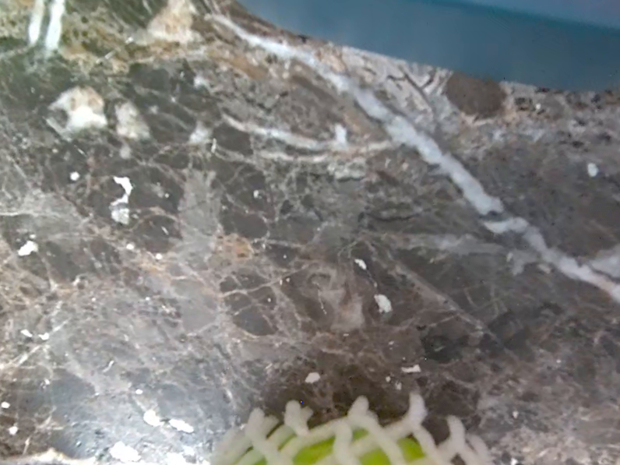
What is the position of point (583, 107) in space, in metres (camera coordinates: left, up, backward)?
(-0.076, 0.031, -0.149)

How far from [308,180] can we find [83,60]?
7.1 cm

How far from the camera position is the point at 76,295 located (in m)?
0.156

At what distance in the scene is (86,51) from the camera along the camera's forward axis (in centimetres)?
15.9

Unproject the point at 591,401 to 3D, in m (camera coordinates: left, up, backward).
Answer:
(-0.082, -0.046, -0.144)

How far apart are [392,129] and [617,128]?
62 mm

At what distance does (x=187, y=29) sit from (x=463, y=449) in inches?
5.34

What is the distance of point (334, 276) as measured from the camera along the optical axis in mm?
151

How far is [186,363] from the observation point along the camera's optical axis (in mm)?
153

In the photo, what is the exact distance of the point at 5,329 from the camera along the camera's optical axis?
6.20 inches

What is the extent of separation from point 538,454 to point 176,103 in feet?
0.462

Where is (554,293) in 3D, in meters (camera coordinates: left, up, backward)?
(-0.070, -0.017, -0.147)

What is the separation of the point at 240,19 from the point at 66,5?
49 millimetres

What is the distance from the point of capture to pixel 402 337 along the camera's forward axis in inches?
5.87

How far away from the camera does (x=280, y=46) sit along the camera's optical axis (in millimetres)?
156

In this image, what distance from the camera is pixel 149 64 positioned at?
0.158 meters

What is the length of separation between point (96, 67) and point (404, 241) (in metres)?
0.098

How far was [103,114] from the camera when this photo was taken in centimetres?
15.8
